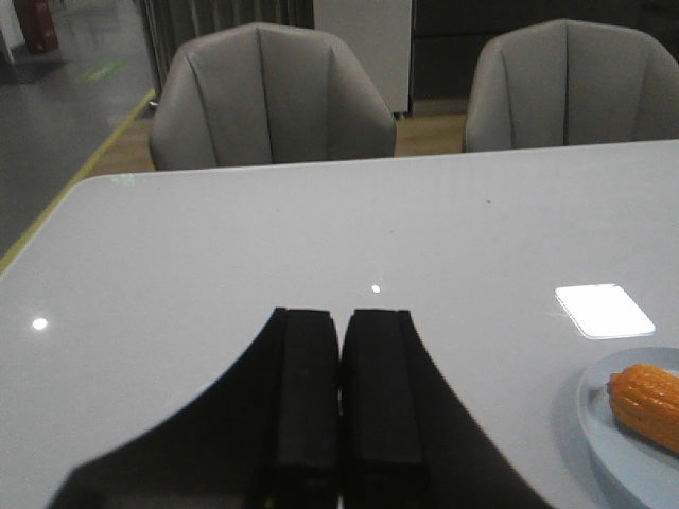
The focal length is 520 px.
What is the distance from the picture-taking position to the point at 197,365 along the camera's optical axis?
47.4 cm

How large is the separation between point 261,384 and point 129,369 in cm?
43.8

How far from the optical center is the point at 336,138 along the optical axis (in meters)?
1.085

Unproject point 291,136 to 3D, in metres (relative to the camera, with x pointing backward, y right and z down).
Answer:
(-1.111, -0.105, -0.202)

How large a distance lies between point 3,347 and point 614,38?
43.65 inches

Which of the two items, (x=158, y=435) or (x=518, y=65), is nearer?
(x=158, y=435)

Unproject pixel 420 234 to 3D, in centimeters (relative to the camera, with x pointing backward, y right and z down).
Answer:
(-65.8, 10.2, 0.5)

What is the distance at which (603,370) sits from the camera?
0.442 metres

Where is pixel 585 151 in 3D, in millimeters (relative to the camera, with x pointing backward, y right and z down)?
(-874, 408, -133)

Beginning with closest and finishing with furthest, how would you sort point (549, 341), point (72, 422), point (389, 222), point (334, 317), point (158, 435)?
point (158, 435) → point (72, 422) → point (549, 341) → point (334, 317) → point (389, 222)

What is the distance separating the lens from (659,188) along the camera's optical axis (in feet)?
2.450

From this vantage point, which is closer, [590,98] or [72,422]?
[72,422]

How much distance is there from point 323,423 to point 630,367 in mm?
398

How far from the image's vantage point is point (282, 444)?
7.4 centimetres

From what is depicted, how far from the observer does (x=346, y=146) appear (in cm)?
107.9

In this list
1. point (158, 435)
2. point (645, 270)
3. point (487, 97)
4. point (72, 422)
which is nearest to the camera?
point (158, 435)

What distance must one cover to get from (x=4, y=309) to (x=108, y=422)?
227mm

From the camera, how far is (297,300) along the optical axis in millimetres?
553

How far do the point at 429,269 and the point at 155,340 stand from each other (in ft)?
0.980

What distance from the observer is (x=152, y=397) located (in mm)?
443

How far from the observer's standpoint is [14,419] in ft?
1.403

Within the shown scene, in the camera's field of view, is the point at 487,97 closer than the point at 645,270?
No

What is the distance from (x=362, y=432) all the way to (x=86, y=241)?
0.682m
